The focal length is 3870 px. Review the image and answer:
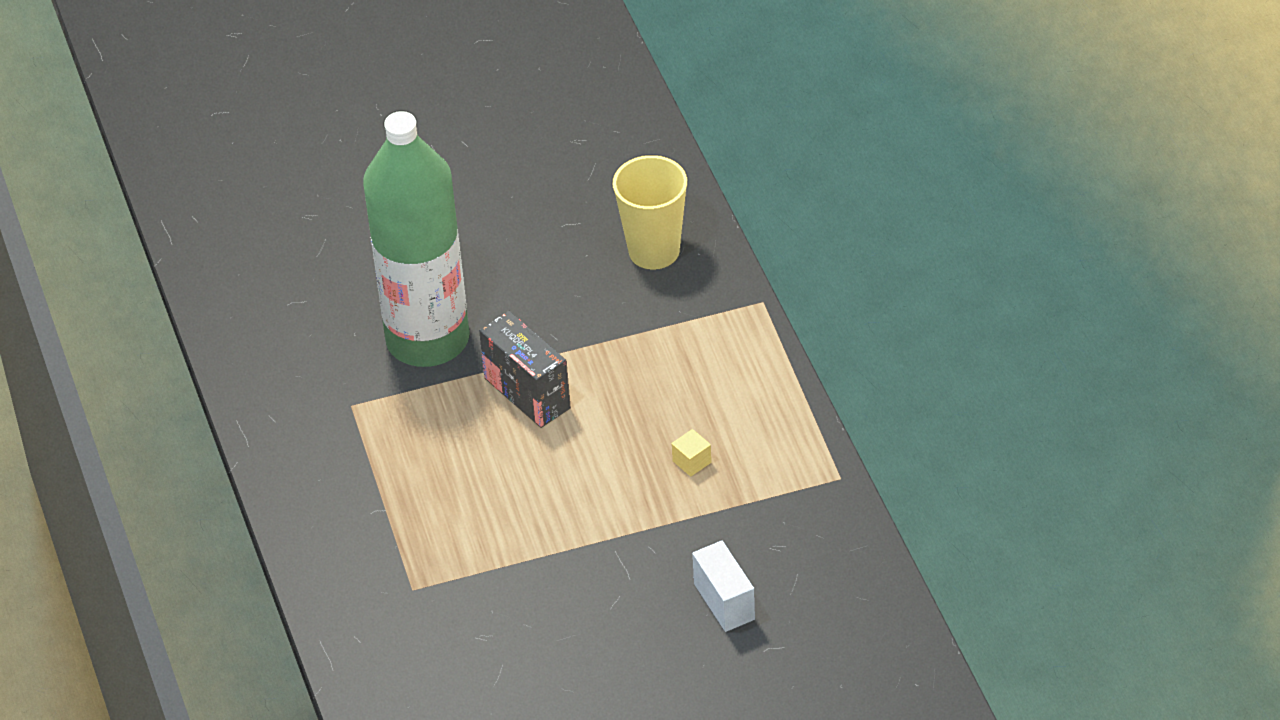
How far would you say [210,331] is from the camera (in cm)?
404.2

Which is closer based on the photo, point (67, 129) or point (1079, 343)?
point (1079, 343)

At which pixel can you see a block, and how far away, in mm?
(723, 586), 3723 mm

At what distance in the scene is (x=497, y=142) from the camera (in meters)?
4.209

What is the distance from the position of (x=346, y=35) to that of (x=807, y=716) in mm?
1078

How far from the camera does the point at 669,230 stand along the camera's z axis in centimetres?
402.7

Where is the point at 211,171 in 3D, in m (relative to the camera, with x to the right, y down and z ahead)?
(-0.465, -0.205, 4.199)

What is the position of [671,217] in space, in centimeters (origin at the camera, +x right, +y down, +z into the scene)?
(3.3, -14.8, 401.2)

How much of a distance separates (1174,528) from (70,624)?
1.386 metres

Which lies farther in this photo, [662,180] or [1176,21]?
[1176,21]

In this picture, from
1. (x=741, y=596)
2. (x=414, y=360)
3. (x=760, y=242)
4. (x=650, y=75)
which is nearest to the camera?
(x=741, y=596)

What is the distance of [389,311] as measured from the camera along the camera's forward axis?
395.2cm

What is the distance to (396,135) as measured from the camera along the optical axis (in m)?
3.786

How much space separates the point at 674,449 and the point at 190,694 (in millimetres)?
1094

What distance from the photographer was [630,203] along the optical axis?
3.994 m

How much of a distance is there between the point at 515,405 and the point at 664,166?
0.305 meters

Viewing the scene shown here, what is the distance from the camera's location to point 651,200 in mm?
4075

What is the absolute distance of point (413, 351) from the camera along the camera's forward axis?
3980 mm

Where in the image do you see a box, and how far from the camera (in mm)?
(525,369), 3885 mm
